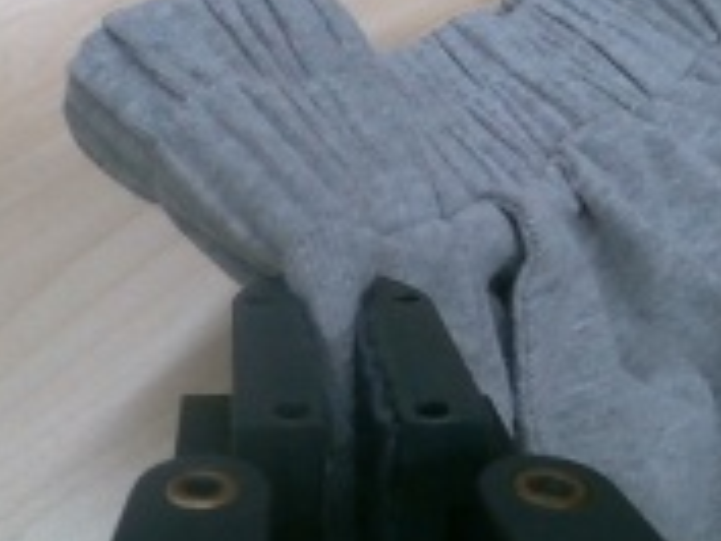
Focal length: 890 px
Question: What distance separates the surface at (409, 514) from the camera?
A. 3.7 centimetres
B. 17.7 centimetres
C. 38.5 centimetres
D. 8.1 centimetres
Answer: D. 8.1 centimetres

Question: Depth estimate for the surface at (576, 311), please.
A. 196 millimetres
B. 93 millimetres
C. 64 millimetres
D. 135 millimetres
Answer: A. 196 millimetres

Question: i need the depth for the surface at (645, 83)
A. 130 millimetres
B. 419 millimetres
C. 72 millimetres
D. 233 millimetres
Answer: D. 233 millimetres

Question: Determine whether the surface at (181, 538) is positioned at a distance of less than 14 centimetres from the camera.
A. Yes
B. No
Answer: A. Yes

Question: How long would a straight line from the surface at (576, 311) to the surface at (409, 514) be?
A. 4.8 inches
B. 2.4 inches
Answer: A. 4.8 inches

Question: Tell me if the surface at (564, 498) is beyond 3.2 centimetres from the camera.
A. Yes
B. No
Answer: A. Yes

